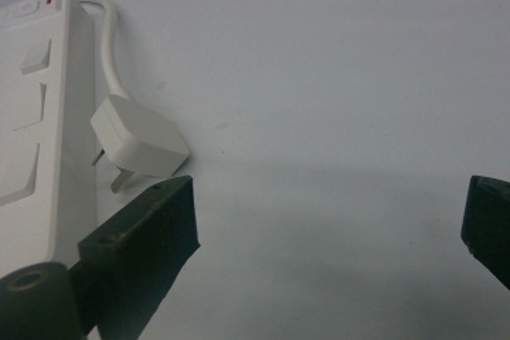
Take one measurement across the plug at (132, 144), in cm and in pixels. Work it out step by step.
Real span ≈ 4.1 cm
Opposite edges: (102, 102), (156, 176)
Apparent span = √((156 - 102)² + (176 - 102)²) = 92 px
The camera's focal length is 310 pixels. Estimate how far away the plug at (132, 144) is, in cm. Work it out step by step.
Distance = focal length · real span / apparent span = 310 · 4.1 / 92 = 13.8 cm
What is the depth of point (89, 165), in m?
0.160
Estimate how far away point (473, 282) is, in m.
0.115
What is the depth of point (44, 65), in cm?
17.4
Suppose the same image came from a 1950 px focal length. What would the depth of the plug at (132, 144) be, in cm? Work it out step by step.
Distance = focal length · real span / apparent span = 1950 · 4.1 / 92 = 86.9 cm
